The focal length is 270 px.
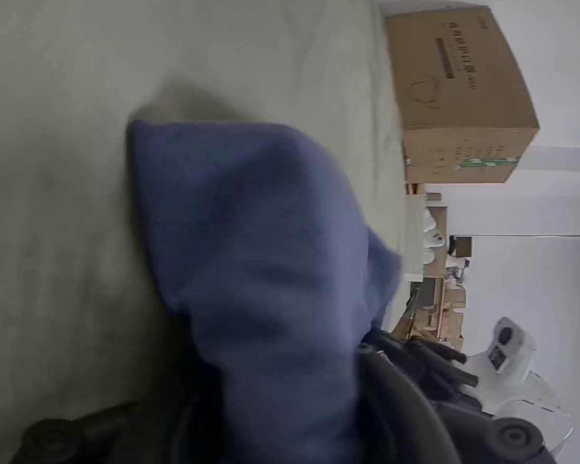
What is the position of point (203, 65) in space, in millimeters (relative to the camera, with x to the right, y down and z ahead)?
(-30, -58, 79)

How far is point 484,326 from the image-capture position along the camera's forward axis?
2400 millimetres

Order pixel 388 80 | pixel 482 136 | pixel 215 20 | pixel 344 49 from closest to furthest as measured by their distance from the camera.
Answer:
pixel 215 20, pixel 344 49, pixel 388 80, pixel 482 136

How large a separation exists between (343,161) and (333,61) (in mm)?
87

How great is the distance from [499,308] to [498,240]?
773 millimetres

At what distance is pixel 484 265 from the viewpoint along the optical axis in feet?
8.254

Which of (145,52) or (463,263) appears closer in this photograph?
(145,52)

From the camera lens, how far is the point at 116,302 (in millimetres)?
60

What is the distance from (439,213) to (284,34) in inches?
76.26

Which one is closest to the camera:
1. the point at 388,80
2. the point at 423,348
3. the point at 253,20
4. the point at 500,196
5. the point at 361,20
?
the point at 253,20

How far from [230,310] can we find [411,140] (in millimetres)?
951

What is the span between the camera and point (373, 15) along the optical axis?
1.663ft

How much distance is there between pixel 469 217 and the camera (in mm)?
2602

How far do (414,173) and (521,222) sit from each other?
2.388 m

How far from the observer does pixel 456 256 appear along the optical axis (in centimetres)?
260.2

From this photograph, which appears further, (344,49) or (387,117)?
(387,117)

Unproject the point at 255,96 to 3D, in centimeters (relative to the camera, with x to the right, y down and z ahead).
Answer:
(-1.5, -5.8, 10.6)

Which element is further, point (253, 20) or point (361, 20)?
point (361, 20)

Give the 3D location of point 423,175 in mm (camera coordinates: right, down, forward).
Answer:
(605, -252, 1112)

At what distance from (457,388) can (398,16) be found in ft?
4.219

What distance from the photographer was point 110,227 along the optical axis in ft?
0.189

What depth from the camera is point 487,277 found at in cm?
248.1

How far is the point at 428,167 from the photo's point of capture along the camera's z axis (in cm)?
102.7
